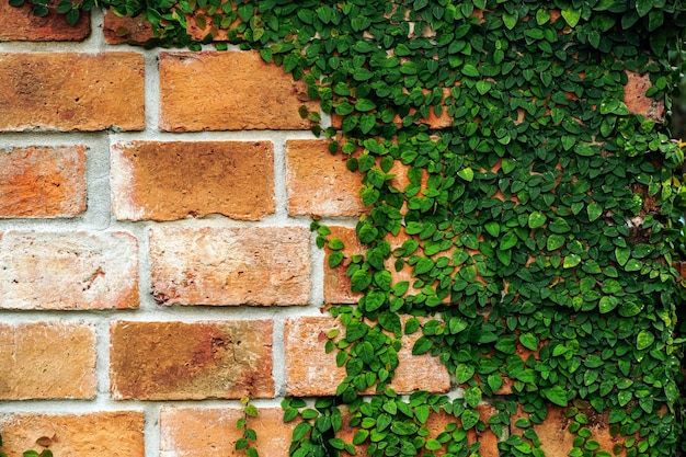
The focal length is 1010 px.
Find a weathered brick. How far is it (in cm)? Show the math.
Position in the image: (326, 372)
Endpoints: (286, 352), (448, 376)
Apparent size = sqrt((448 - 286)^2 + (376 - 352)^2) = 164 px
True size ≈ 21.2 cm
Distance = focal length * true size / apparent size = 1010 * 21.2 / 164 = 130.6 cm
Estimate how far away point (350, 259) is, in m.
1.310
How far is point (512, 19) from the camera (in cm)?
130.4
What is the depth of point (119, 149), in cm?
129.2
